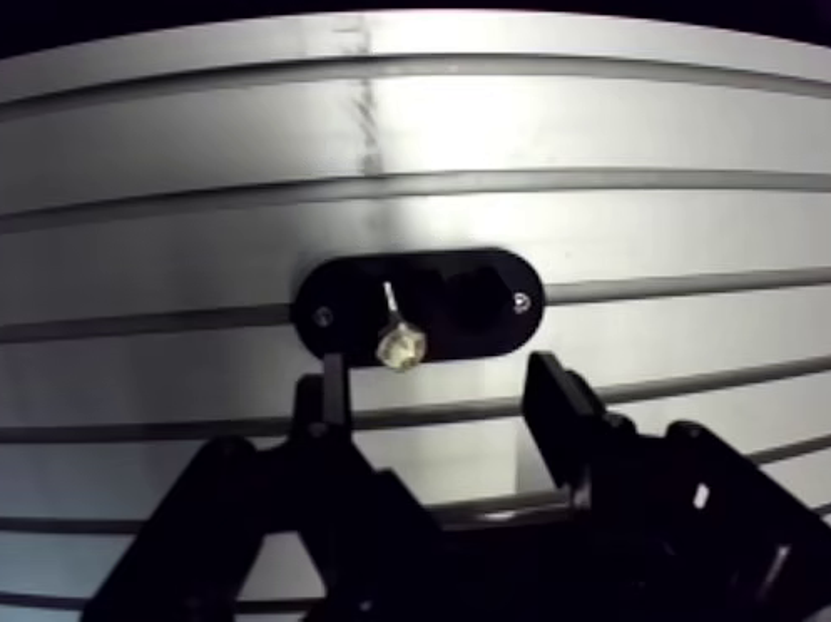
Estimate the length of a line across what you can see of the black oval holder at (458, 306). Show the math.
Real size ≈ 10.6 cm
Edge pixels: (290, 317), (545, 300)
Apparent size = √((545 − 290)² + (317 − 300)²) = 256 px
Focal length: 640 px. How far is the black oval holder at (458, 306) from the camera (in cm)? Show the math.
Depth = focal length × real size ÷ apparent size = 640 × 10.6 ÷ 256 = 26.5 cm
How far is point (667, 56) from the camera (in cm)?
24.5
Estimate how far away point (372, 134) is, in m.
0.253
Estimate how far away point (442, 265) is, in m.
0.257
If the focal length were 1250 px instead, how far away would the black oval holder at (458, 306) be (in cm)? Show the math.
Depth = focal length × real size ÷ apparent size = 1250 × 10.6 ÷ 256 = 51.8 cm
